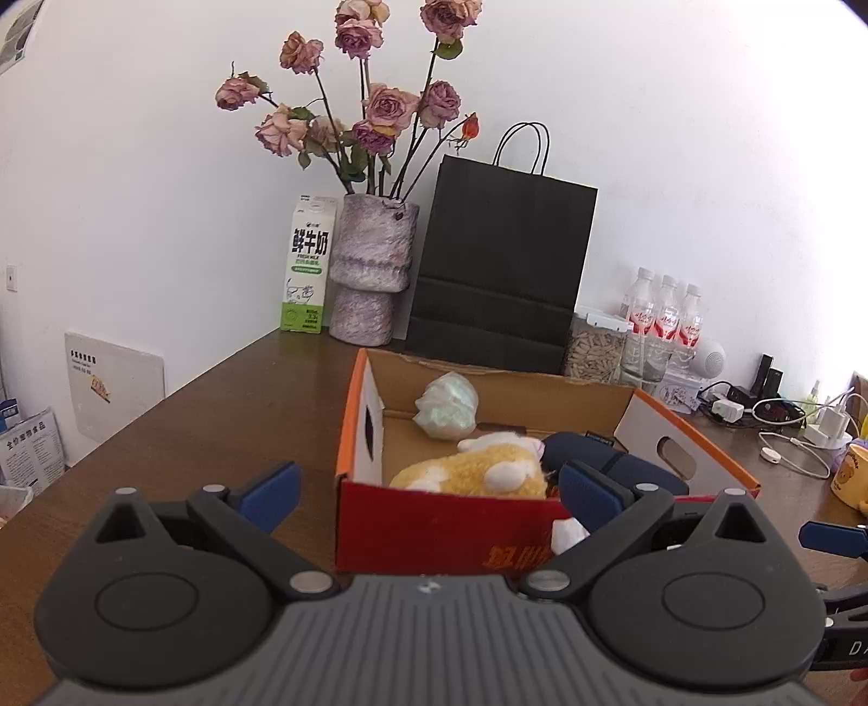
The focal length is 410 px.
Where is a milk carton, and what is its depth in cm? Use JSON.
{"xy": [314, 216], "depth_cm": 61.7}
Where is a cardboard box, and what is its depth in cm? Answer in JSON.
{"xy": [390, 530], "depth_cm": 20.3}
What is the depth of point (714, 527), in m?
0.068
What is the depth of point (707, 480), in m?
0.303
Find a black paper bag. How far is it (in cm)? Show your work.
Position in the image: (508, 236)
Endpoints: (423, 253), (578, 285)
Apparent size = √((578 − 423)² + (285 − 253)²) = 158 px
True size ≈ 24.9 cm
Distance = focal length × true size / apparent size = 410 × 24.9 / 158 = 64.6 cm
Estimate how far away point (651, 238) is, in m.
0.679
